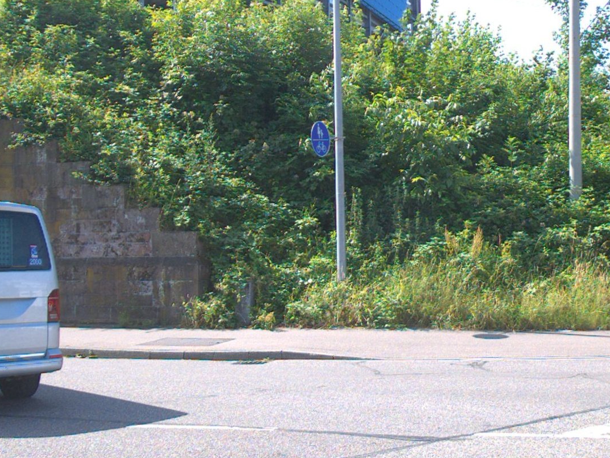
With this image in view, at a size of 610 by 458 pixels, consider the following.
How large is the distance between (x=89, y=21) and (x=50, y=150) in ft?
16.7

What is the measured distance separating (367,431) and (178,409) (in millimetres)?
2249

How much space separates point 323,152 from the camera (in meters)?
17.0

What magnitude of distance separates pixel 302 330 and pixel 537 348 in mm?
4232

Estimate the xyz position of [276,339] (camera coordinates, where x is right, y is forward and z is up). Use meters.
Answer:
(-0.44, 14.62, -1.67)

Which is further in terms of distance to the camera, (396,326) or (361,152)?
(361,152)

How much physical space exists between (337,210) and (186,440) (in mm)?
12006

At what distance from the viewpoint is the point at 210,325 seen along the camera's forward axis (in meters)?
16.6

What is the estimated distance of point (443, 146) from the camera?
1892 cm

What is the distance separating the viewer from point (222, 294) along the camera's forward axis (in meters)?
16.8

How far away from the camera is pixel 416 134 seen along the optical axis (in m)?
18.6

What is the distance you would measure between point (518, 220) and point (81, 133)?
29.7 feet

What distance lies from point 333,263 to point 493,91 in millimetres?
9560

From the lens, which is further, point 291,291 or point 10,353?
point 291,291

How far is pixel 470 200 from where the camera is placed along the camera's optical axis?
18.5 meters

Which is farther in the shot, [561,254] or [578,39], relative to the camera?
[578,39]

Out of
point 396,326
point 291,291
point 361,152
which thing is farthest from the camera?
point 361,152

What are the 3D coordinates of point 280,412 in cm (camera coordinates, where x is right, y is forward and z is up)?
(-22, 871, -165)

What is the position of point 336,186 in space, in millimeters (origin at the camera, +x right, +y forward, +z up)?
(658, 19339, 853)

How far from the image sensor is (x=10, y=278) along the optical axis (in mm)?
8684

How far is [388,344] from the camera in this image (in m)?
14.2

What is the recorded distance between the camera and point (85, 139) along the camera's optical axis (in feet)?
59.9

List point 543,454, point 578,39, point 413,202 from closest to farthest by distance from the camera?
point 543,454, point 413,202, point 578,39
